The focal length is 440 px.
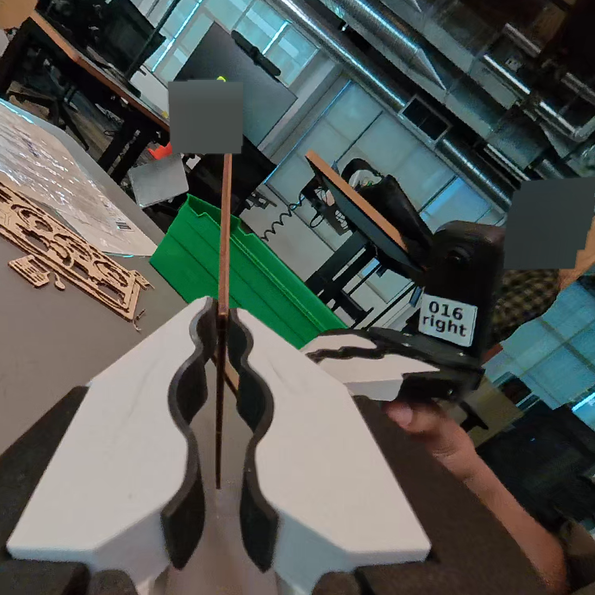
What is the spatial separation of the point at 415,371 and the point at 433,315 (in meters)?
0.092

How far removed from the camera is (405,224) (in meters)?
1.744

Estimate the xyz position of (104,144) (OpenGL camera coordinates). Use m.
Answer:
(-1.959, 1.477, -4.301)

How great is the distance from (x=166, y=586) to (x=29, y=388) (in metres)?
0.138

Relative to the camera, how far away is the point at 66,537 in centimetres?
5.7

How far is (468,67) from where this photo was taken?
4672 mm

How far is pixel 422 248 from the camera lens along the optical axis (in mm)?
1739

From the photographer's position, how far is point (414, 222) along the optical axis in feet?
5.550

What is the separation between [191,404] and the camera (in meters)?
0.096

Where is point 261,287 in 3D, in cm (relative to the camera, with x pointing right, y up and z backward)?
(-4.9, 0.7, -53.0)

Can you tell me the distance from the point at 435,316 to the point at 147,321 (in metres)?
0.268

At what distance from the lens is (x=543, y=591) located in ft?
0.209

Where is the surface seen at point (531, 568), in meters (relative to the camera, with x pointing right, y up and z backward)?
(0.033, -0.039, -0.064)

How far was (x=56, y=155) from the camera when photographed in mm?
621

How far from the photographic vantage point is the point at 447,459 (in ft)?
0.990

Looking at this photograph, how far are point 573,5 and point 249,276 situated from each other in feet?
13.704
